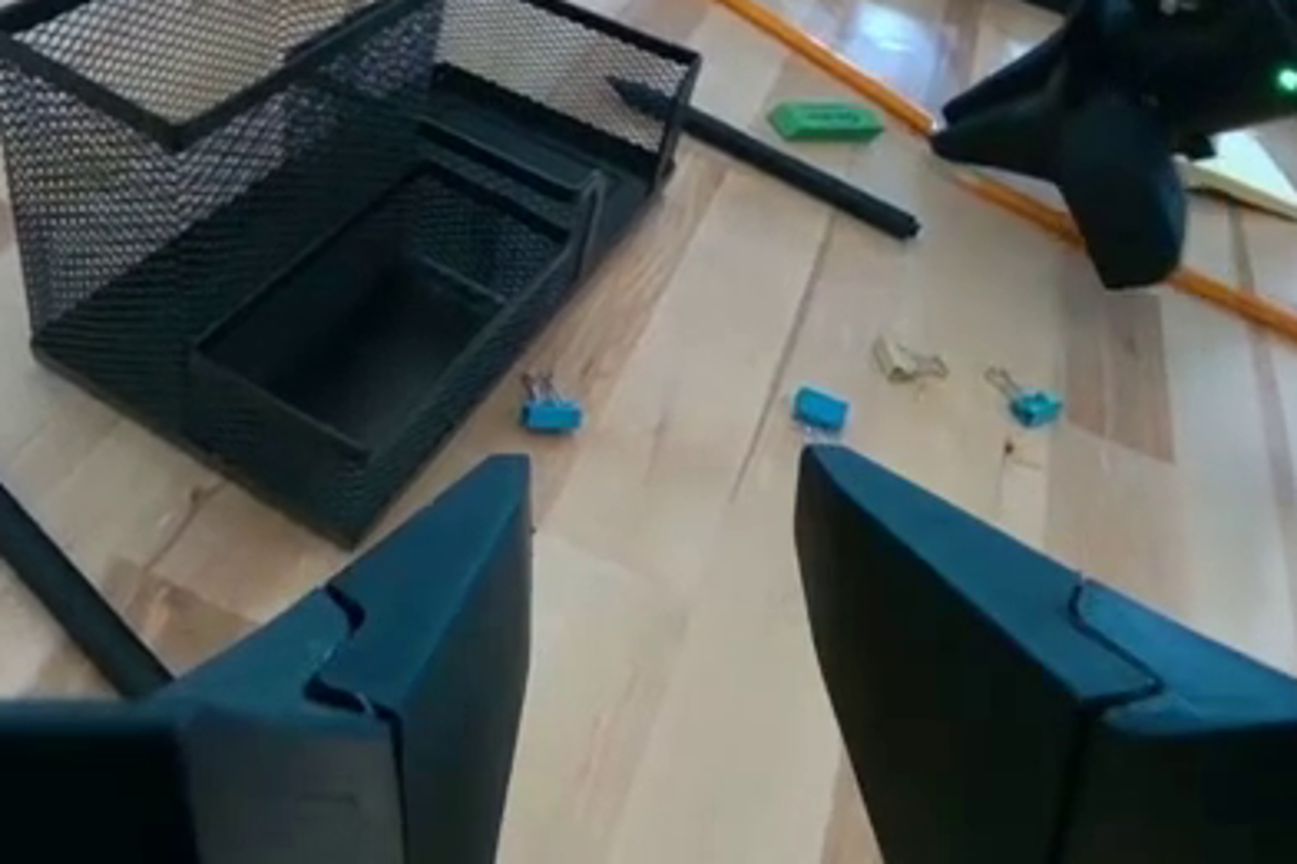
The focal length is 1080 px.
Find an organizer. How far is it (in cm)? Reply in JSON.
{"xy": [335, 157], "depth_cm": 27.7}
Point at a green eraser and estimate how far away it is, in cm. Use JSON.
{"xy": [805, 120], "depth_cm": 45.5}
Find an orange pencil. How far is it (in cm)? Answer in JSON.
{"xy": [1262, 309], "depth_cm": 42.9}
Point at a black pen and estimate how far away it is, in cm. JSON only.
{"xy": [71, 594], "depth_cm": 23.0}
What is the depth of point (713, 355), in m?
0.343
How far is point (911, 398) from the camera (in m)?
0.349
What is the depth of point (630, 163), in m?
0.403
